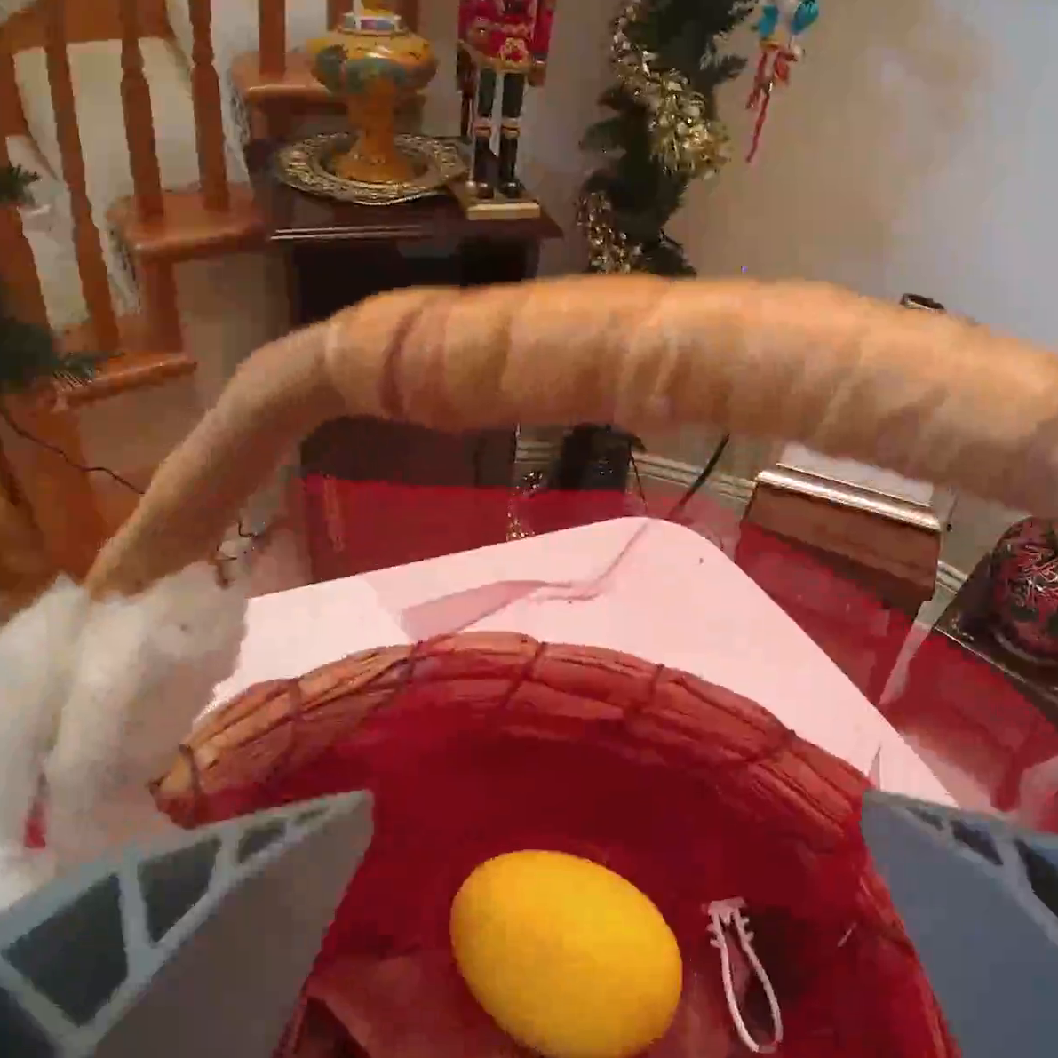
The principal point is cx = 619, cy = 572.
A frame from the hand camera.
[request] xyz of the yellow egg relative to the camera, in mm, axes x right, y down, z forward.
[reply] (-10, 79, 173)
